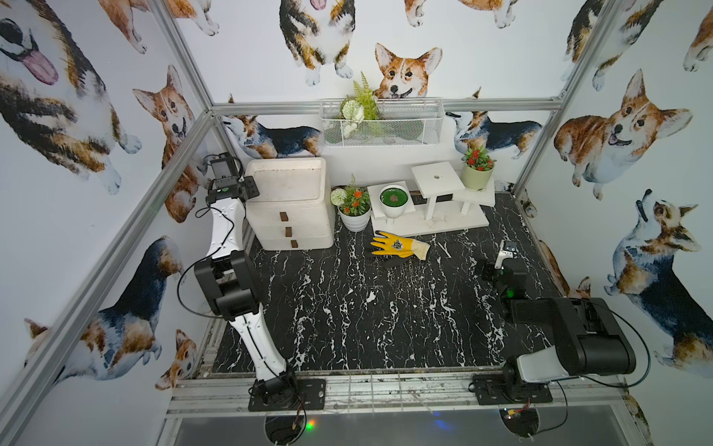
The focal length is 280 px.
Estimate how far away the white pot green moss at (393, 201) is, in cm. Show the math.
Endpoints: (393, 184), (393, 218)
True size ≈ 11.6 cm
Size in the image = 218 - 184 = 34 px
Depth = focal length × true size / size in the image = 280 × 11.6 / 34 = 95.5 cm
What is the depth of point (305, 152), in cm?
110.3
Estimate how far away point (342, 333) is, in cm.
86.0
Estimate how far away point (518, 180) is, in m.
1.22
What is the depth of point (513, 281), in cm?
72.3
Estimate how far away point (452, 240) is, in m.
1.09
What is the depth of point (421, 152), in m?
1.13
